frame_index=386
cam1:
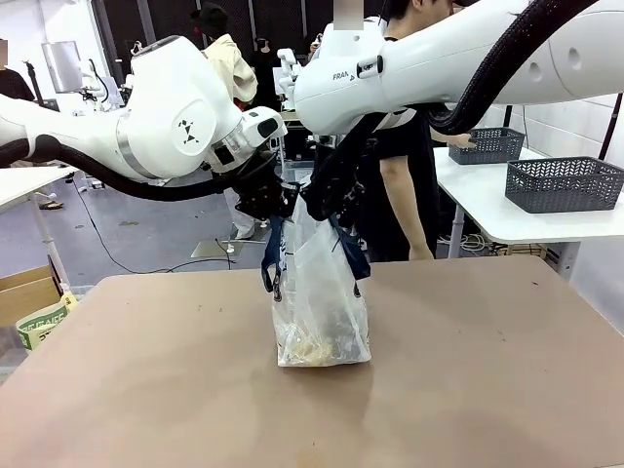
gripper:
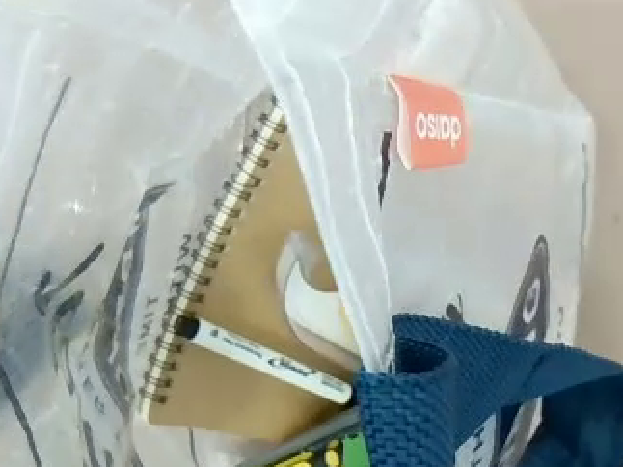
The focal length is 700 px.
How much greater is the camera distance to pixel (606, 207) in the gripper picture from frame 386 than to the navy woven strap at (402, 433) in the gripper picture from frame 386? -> Roughly 0.255 metres farther from the camera.
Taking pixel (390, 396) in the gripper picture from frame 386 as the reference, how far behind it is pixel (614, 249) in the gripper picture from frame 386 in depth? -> Close to 0.255 metres.
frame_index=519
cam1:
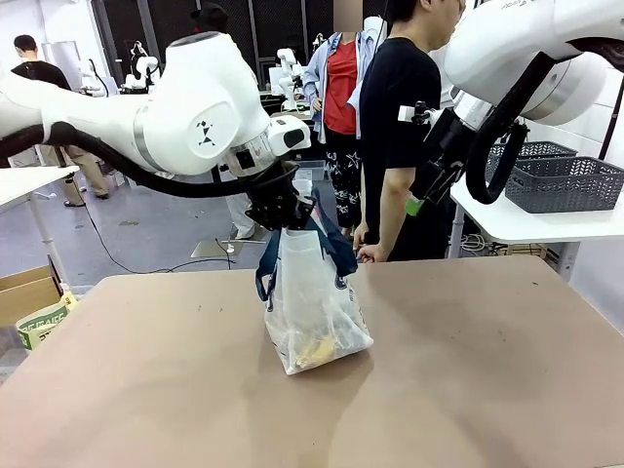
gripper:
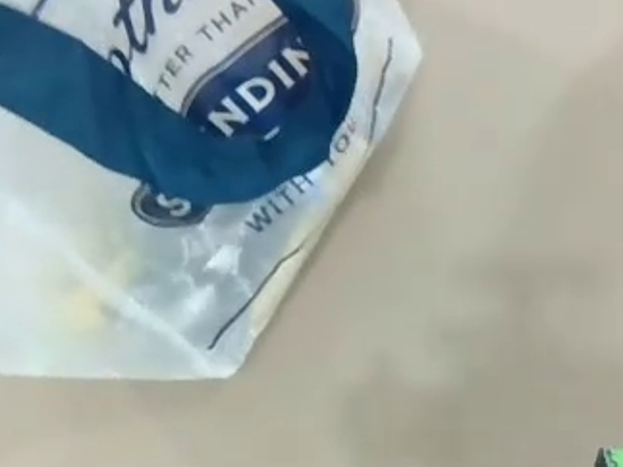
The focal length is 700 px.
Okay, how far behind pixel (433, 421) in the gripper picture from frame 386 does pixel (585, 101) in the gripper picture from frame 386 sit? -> That's about 0.254 metres.
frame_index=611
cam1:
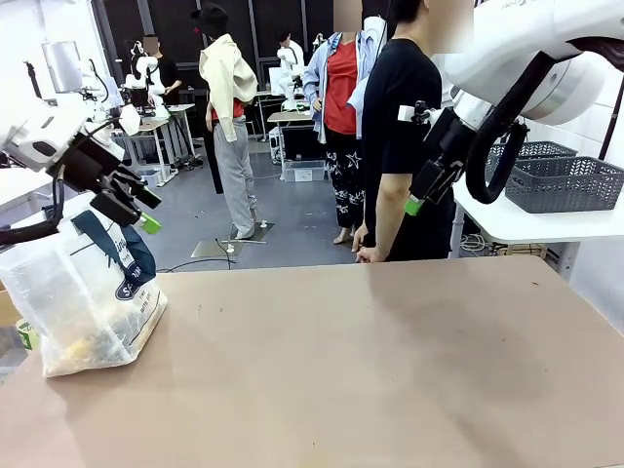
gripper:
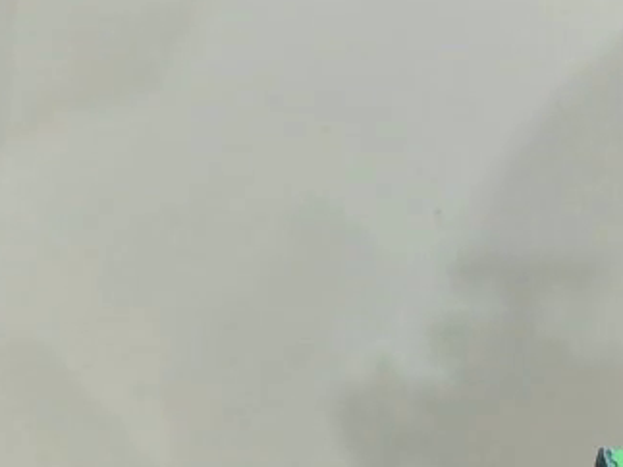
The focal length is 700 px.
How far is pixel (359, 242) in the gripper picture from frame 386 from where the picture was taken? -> Roughly 0.105 metres.
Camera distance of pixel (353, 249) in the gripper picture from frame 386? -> About 0.104 metres from the camera.
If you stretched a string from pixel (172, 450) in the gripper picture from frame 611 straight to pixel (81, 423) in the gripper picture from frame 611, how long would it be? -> About 0.063 metres.
